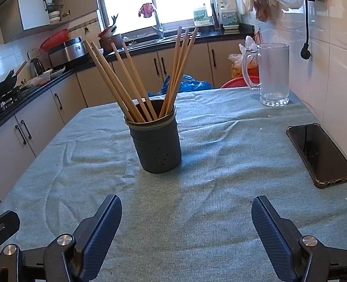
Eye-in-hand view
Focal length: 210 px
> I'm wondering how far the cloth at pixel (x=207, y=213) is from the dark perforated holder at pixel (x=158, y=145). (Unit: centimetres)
Looks like 12.6 centimetres.
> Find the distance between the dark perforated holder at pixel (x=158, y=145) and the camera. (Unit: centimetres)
Roughly 32.1 centimetres from the viewpoint.
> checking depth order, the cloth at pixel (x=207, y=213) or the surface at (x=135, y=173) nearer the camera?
The cloth at pixel (x=207, y=213) sits closer.
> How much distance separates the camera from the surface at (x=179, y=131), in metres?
The surface at (x=179, y=131) sits about 0.455 metres away.
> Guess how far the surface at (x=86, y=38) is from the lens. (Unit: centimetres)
Roughly 187.1 centimetres from the viewpoint.
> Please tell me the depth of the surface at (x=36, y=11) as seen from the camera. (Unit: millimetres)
The camera is 1254 millimetres from the surface at (x=36, y=11).
